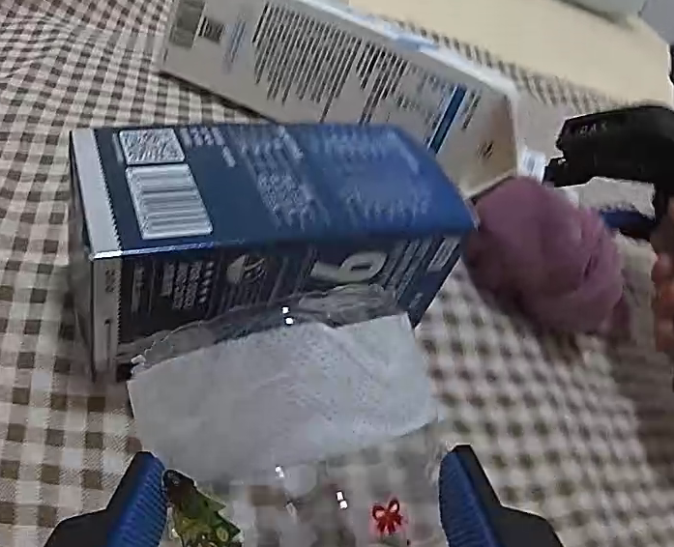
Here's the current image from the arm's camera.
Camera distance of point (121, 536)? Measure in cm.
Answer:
8.3cm
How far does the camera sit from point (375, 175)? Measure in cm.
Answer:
18.4cm
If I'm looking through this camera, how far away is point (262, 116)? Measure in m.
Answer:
0.325m
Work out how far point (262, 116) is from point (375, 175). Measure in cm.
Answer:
16.1cm
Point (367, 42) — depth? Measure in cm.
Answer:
28.3cm
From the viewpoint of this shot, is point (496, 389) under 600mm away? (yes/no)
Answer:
Yes
